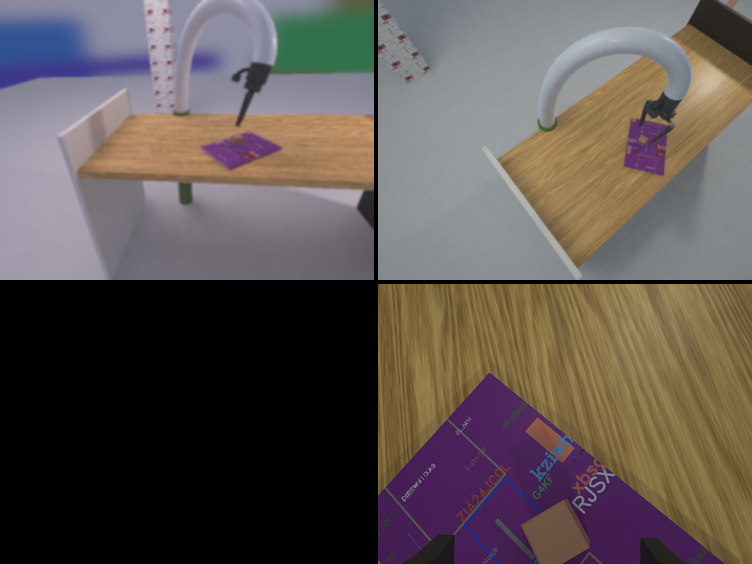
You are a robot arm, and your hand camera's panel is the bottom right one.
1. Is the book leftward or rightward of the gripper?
left
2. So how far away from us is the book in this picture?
approx. 8.7 inches
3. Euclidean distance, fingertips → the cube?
approx. 2.0 inches
